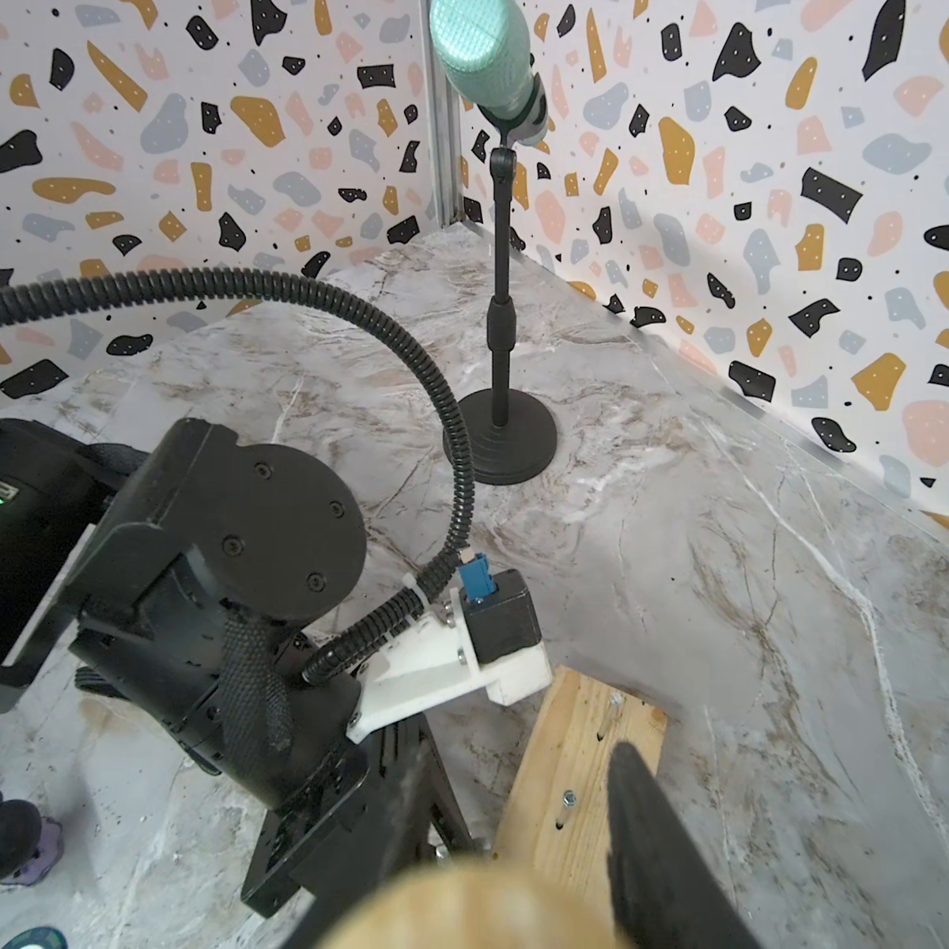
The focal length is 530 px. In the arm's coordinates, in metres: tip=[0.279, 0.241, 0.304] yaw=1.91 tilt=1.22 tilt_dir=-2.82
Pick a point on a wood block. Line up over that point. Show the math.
Wood block: at (556, 838)
Going straight down, the gripper lands at: (502, 934)
Offset right in the image ≈ 0.029 m
Offset up in the image ≈ 0.037 m
Image right, in the arm's axes = (cos(yaw), sin(yaw)) = (cos(1.91), sin(1.91)) = (-0.333, 0.943)
Image up, in the arm's axes = (-sin(yaw), cos(yaw)) = (-0.943, -0.333)
Move = offset right × image right + offset up × image up = 0.029 × (-0.333, 0.943) + 0.037 × (-0.943, -0.333) = (-0.045, 0.015) m
Goal = tip + move = (0.279, 0.241) + (-0.045, 0.015) = (0.234, 0.256) m
Length of the move = √((-0.045)² + 0.015²) = 0.047 m
Already lined up (within 0.02 m)? 0.047 ≥ 0.02, so no
